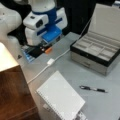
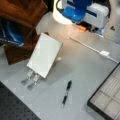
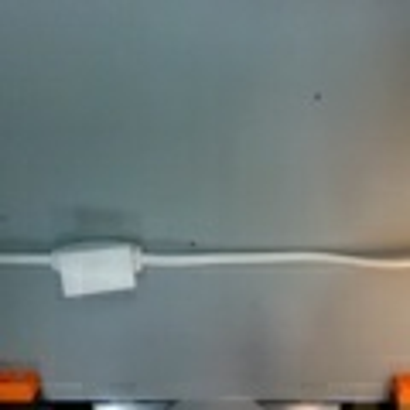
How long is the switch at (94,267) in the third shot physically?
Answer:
Approximately 5.4 cm.
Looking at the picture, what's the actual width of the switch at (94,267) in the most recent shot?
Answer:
Approximately 3.3 cm.
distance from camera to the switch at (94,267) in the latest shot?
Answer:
Approximately 32.8 cm.
